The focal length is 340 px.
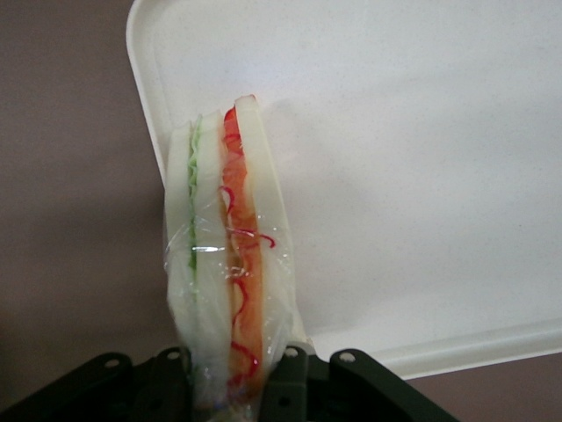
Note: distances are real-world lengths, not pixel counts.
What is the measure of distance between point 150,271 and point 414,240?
176 millimetres

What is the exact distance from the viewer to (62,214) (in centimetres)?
21.4

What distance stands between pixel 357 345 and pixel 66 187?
0.717ft

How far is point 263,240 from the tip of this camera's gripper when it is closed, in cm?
4.9

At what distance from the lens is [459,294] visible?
0.766 ft

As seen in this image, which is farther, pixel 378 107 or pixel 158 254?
pixel 158 254

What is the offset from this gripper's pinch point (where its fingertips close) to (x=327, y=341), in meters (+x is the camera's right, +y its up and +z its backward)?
(0.043, -0.036, -0.075)

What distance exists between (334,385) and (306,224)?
0.395ft

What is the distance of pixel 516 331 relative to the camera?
24.2 cm

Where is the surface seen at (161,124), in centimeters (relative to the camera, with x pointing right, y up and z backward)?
(-7.1, 5.3, -19.8)

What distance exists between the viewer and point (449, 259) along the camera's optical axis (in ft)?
0.745

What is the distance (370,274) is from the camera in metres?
0.228

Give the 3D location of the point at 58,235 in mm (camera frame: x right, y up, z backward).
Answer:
(-145, -13, -217)

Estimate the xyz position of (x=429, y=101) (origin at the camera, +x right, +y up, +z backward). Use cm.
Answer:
(8.7, 6.8, -20.2)

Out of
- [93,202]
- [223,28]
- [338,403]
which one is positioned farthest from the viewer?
[93,202]

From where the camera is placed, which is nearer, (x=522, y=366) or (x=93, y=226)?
(x=93, y=226)

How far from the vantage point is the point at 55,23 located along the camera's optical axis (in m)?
0.187

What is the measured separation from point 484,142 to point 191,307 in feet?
0.639

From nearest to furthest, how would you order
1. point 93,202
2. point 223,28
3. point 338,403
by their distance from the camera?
point 338,403 → point 223,28 → point 93,202

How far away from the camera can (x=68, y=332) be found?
0.771 feet

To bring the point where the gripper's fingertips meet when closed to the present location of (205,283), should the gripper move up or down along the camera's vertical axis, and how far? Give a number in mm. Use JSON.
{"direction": "up", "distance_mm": 26}

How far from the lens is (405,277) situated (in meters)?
0.229

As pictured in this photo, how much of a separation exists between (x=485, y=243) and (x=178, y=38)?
0.229m

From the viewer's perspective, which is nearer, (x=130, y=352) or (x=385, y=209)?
(x=385, y=209)

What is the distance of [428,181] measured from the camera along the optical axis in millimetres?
213

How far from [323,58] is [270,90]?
0.116ft

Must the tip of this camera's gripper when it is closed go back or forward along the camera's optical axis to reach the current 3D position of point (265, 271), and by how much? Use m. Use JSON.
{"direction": "back", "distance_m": 0.031}
